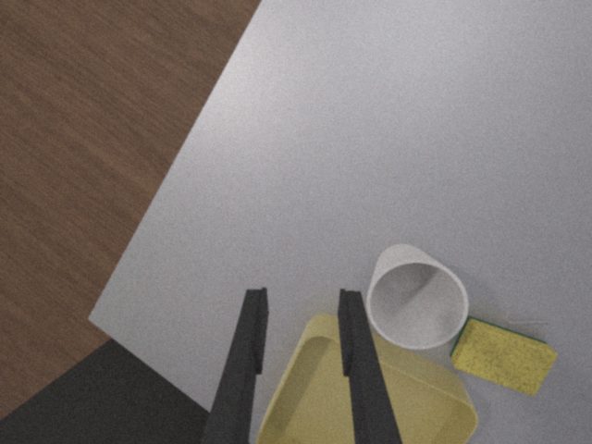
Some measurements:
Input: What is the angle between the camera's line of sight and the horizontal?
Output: approximately 74°
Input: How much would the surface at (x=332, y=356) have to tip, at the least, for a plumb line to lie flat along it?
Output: approximately 90°
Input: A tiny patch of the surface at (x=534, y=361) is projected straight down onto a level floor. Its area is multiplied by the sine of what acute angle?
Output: approximately 90°
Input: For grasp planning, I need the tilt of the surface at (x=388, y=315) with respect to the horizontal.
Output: approximately 82°
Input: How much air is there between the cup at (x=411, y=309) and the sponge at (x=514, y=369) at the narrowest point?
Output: approximately 5.8 cm
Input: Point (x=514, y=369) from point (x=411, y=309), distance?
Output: approximately 13.1 cm
